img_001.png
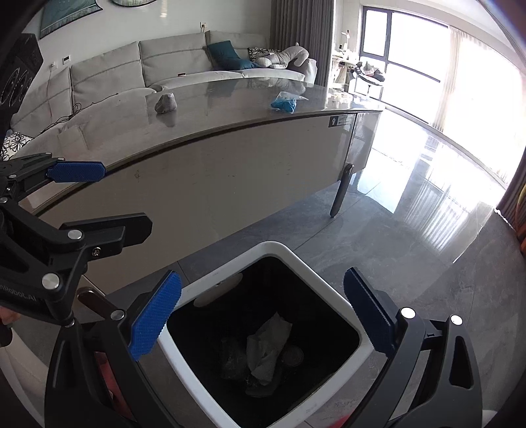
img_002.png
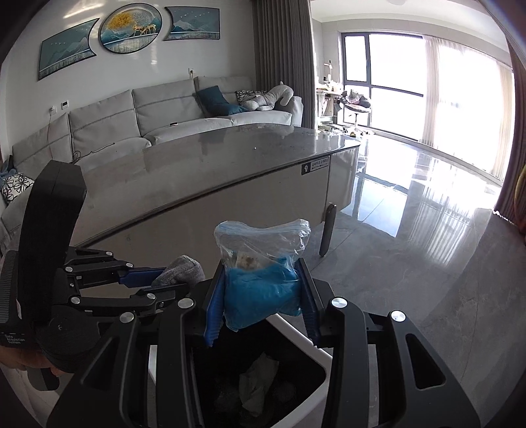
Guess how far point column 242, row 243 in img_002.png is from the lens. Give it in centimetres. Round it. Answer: It's roughly 12 centimetres from the lens.
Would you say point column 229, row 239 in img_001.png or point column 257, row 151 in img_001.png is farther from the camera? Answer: Point column 229, row 239 in img_001.png, by depth.
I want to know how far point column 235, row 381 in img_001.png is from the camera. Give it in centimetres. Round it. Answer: Roughly 32 centimetres.
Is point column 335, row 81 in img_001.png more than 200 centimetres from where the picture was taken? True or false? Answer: True.
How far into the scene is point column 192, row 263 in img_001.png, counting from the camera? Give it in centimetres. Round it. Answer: About 57 centimetres from the camera.
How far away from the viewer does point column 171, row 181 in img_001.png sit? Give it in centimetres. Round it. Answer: The camera is 27 centimetres from point column 171, row 181 in img_001.png.
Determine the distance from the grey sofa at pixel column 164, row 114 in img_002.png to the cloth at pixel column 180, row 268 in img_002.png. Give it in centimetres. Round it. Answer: About 205 centimetres.
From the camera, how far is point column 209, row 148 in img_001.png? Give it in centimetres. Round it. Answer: About 28 centimetres from the camera.
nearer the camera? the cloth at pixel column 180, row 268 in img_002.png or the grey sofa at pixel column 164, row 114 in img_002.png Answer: The cloth sits closer.
